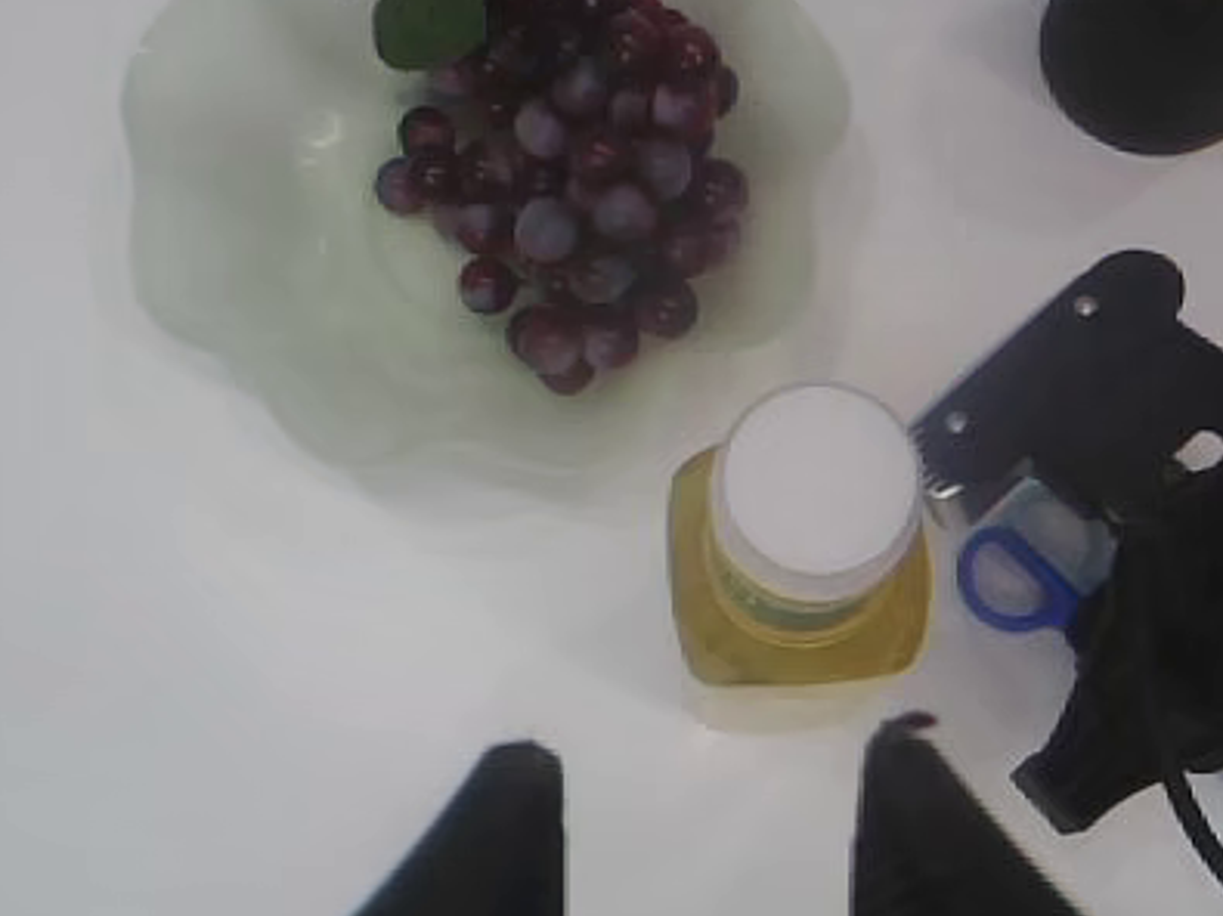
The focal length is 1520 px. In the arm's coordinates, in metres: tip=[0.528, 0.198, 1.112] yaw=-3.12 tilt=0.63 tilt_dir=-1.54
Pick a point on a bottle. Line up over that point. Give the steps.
Bottle: pixel (794, 518)
Where the gripper would land: (696, 857)
Error right in the image ≈ 0.016 m
Error up in the image ≈ 0.060 m
Image right, in the arm's axes = (cos(yaw), sin(yaw)) = (cos(-3.12), sin(-3.12)) = (-1.000, -0.022)
Image up, in the arm's axes = (-sin(yaw), cos(yaw)) = (0.022, -1.000)
Move = error right · image right + error up · image up = 0.016 · (-1.000, -0.022) + 0.060 · (0.022, -1.000) = (-0.015, -0.060) m
Goal = tip + move = (0.528, 0.198) + (-0.015, -0.060) = (0.513, 0.138) m
Length of the move = √((-0.015)² + (-0.060)²) = 0.062 m
Lined up already (within 0.02 m)? 0.062 ≥ 0.02, so no
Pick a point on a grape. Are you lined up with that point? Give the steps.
Grape: pixel (546, 230)
Where the gripper would land: (696, 857)
Error right in the image ≈ -0.045 m
Error up in the image ≈ 0.174 m
Image right, in the arm's axes = (cos(yaw), sin(yaw)) = (cos(-3.12), sin(-3.12)) = (-1.000, -0.022)
Image up, in the arm's axes = (-sin(yaw), cos(yaw)) = (0.022, -1.000)
Move = error right · image right + error up · image up = -0.045 · (-1.000, -0.022) + 0.174 · (0.022, -1.000) = (0.049, -0.173) m
Goal = tip + move = (0.528, 0.198) + (0.049, -0.173) = (0.577, 0.025) m
Length of the move = √(0.049² + (-0.173)²) = 0.180 m
Lined up (within 0.02 m)? 0.180 ≥ 0.02, so no
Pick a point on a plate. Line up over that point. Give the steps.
Plate: pixel (264, 106)
Where the gripper would land: (696, 857)
Error right in the image ≈ -0.143 m
Error up in the image ≈ 0.236 m
Image right, in the arm's axes = (cos(yaw), sin(yaw)) = (cos(-3.12), sin(-3.12)) = (-1.000, -0.022)
Image up, in the arm's axes = (-sin(yaw), cos(yaw)) = (0.022, -1.000)
Move = error right · image right + error up · image up = -0.143 · (-1.000, -0.022) + 0.236 · (0.022, -1.000) = (0.148, -0.233) m
Goal = tip + move = (0.528, 0.198) + (0.148, -0.233) = (0.676, -0.035) m
Length of the move = √(0.148² + (-0.233)²) = 0.276 m
Lined up already (within 0.02 m)? 0.276 ≥ 0.02, so no
